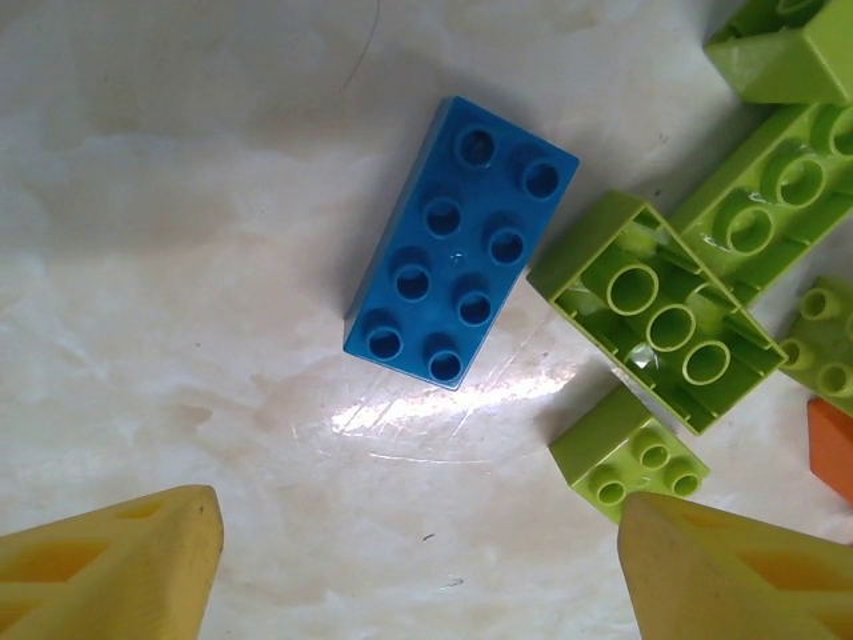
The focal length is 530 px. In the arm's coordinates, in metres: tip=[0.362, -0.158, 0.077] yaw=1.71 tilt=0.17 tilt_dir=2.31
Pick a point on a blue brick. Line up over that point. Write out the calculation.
Blue brick: at (484, 190)
Where the gripper would land: (391, 366)
Error right in the image: about 0.019 m
Error up in the image: about 0.052 m
Image right, in the arm's axes = (cos(yaw), sin(yaw)) = (cos(1.71), sin(1.71)) = (-0.139, 0.990)
Image up, in the arm's axes = (-sin(yaw), cos(yaw)) = (-0.990, -0.139)
Move = error right * image right + error up * image up = 0.019 * (-0.139, 0.990) + 0.052 * (-0.990, -0.139) = (-0.054, 0.012) m
Goal = tip + move = (0.362, -0.158) + (-0.054, 0.012) = (0.308, -0.146) m
Length of the move = sqrt((-0.054)^2 + 0.012^2) = 0.055 m
Already lined up (within 0.02 m)? 0.055 >= 0.02, so no
